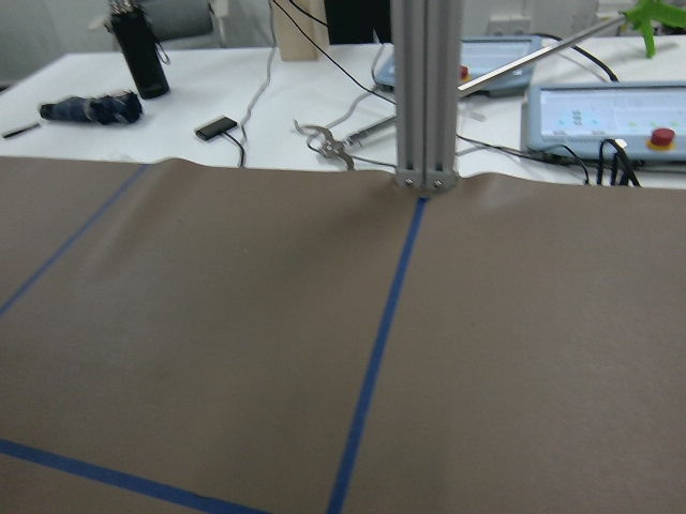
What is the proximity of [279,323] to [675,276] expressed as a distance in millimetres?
337

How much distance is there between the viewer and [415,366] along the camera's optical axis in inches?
15.21

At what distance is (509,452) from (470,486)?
0.120ft

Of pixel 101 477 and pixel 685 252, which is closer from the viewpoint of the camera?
pixel 101 477

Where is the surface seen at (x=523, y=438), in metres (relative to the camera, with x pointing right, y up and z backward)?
(0.124, -0.126, -0.339)

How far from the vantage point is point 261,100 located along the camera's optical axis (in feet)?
3.040

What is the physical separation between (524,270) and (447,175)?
14.4 cm

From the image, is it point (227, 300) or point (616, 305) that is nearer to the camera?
point (616, 305)

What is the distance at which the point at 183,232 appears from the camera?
528mm

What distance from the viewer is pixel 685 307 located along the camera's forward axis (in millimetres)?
391

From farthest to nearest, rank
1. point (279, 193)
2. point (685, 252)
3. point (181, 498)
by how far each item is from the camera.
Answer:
point (279, 193) → point (685, 252) → point (181, 498)

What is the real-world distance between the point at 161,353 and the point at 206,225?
15.9 centimetres

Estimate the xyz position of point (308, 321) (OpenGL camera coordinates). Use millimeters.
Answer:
(-30, -58, -428)

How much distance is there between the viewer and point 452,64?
1.503 feet

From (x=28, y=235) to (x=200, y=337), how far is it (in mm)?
282

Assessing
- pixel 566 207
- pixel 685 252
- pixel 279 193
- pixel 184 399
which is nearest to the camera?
pixel 184 399

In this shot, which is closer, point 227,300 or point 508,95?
point 227,300

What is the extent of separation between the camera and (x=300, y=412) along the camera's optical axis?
1.221 feet

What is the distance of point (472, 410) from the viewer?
35.7 centimetres

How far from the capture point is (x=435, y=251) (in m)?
0.464

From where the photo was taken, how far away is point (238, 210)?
541 mm

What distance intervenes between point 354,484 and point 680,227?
1.202 feet

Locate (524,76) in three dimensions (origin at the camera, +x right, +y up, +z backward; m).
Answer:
(0.304, 0.300, -0.829)
